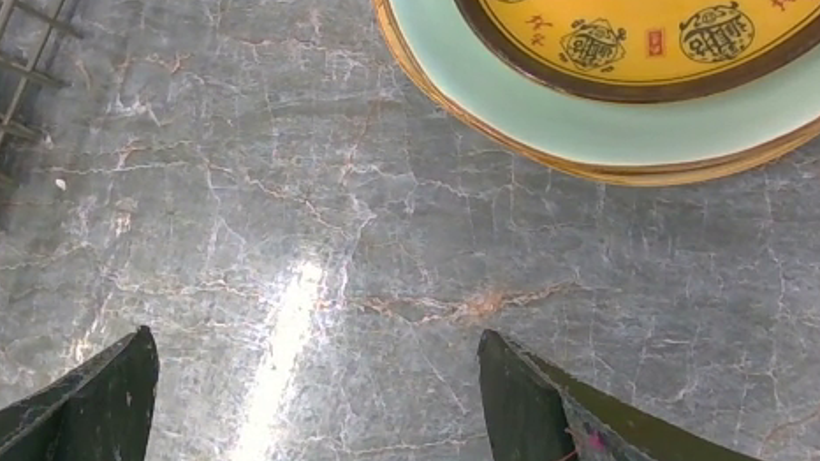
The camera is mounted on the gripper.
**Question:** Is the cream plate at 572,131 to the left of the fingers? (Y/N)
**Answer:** N.

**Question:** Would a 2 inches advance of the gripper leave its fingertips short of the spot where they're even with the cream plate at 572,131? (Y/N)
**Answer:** Y.

